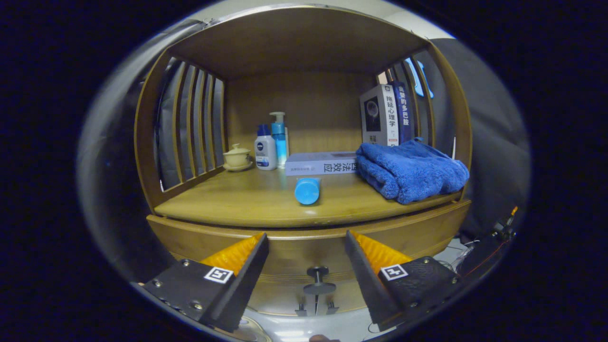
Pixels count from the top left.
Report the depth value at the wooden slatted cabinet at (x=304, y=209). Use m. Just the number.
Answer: 0.19
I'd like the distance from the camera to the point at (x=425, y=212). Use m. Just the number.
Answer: 0.16
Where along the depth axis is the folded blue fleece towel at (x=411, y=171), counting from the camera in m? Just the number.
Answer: 0.16
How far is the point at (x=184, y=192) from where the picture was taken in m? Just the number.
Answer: 0.25
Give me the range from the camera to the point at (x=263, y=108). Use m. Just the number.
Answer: 0.44
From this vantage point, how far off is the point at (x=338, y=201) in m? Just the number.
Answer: 0.20
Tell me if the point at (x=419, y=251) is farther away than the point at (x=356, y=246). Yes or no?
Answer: yes
